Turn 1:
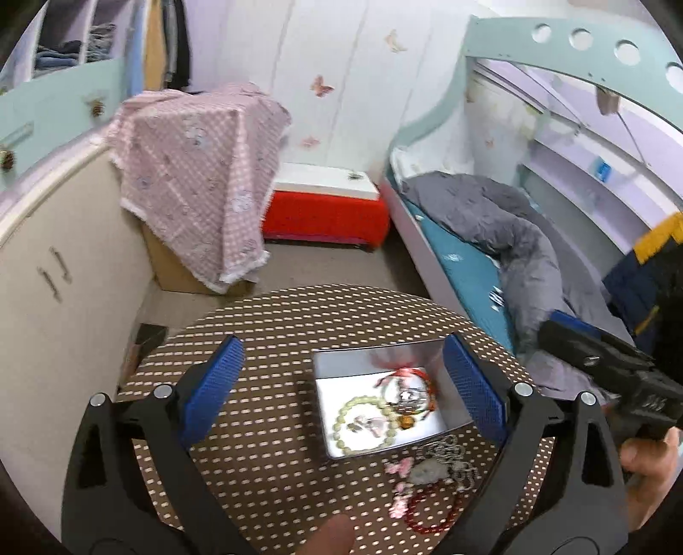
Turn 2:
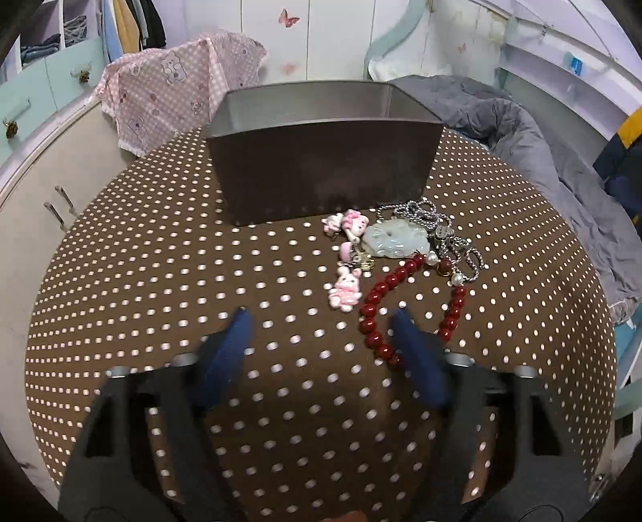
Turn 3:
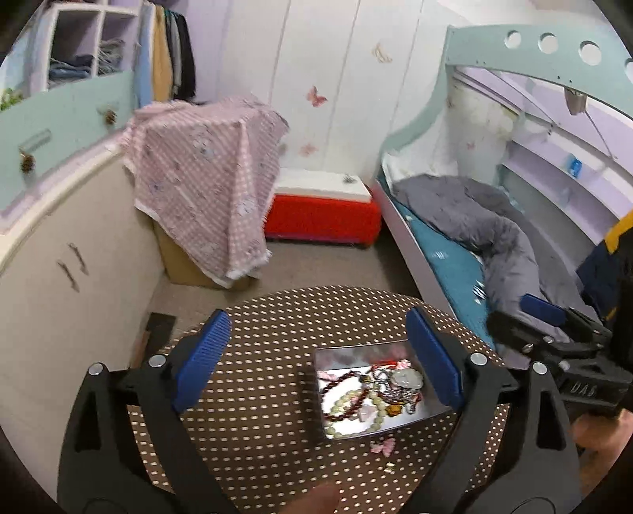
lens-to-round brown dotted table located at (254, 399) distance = 9 inches
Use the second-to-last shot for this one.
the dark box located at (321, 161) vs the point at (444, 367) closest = The point at (444, 367)
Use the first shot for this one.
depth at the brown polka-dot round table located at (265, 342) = 11 inches
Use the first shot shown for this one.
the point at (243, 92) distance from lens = 38 inches
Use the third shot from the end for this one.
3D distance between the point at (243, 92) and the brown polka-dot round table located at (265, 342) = 47 inches
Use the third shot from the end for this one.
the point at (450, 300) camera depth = 36 inches
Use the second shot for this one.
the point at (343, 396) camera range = 4 inches
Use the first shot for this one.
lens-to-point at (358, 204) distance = 54 inches
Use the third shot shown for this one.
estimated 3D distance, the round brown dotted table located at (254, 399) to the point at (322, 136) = 59 inches
